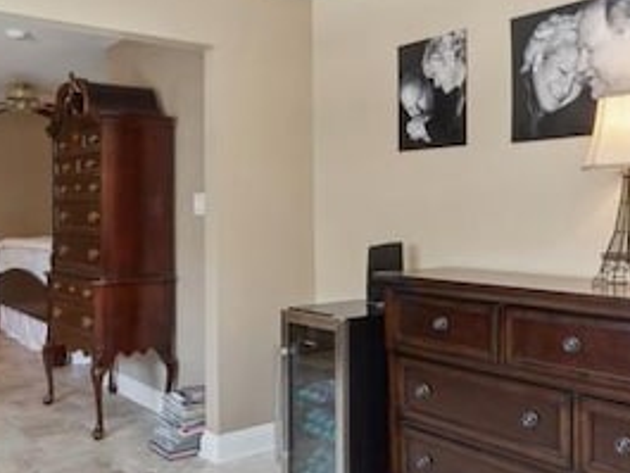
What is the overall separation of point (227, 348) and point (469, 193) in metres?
1.43

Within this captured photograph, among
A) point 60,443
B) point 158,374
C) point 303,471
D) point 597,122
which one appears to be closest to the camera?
point 597,122

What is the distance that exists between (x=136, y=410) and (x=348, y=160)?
2.12 meters

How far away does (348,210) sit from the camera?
3.74 meters

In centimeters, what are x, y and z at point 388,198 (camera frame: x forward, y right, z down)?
(351, 35, -19)

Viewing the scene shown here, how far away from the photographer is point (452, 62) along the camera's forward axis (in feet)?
10.4

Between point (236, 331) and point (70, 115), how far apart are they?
1.73 meters

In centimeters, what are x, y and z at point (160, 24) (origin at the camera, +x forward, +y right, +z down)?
(328, -73, -100)

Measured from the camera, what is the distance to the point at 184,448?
3693 millimetres

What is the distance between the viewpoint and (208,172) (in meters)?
3.59

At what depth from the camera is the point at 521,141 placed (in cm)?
291

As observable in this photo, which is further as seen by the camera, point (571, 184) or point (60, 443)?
point (60, 443)

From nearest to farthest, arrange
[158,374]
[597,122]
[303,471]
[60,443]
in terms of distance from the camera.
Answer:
[597,122], [303,471], [60,443], [158,374]

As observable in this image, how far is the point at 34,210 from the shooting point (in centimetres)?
788

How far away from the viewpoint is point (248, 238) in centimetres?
368

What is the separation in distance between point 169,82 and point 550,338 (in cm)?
283

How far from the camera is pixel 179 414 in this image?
3752mm

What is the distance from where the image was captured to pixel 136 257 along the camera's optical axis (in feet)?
13.5

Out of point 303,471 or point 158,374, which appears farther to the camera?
point 158,374

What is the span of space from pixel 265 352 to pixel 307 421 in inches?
29.9

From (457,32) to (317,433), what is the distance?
5.99 ft

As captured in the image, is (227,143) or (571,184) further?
(227,143)

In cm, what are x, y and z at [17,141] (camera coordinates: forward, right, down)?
(779, -334, -107)
